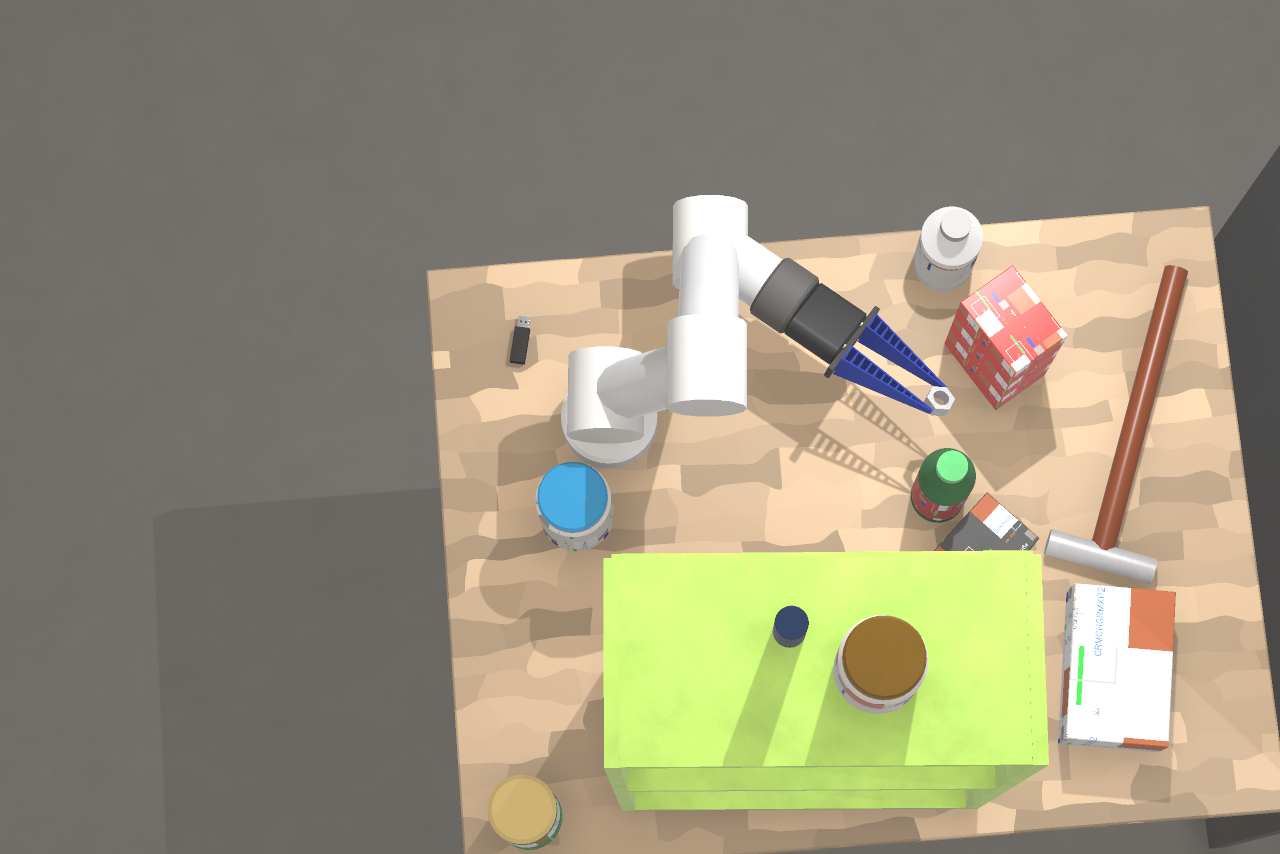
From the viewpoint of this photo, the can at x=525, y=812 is 2.5 m away.
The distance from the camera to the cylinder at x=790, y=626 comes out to 2.0 m.
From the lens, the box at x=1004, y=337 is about 2.5 m away.
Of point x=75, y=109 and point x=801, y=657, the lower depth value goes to point x=801, y=657.
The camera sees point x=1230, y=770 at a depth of 2.6 m.
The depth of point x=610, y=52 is 3.4 m.
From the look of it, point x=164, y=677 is 3.3 m from the camera.
